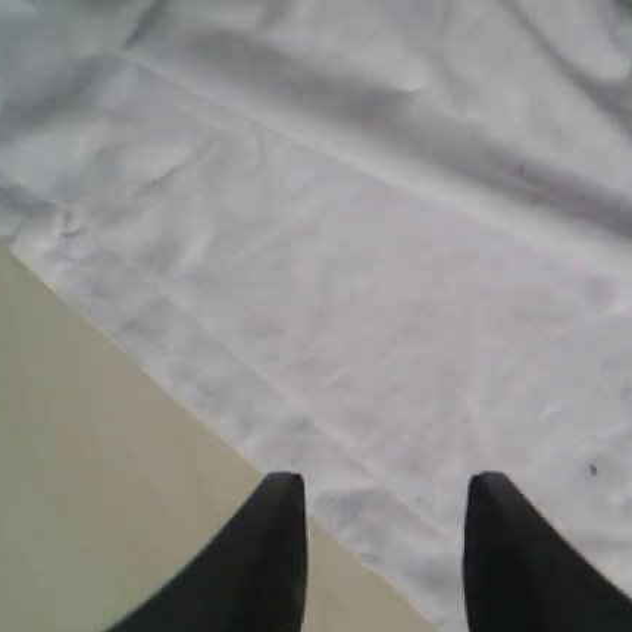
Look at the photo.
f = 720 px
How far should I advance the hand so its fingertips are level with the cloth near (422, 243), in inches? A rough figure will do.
Around 6 inches
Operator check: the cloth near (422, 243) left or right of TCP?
Right
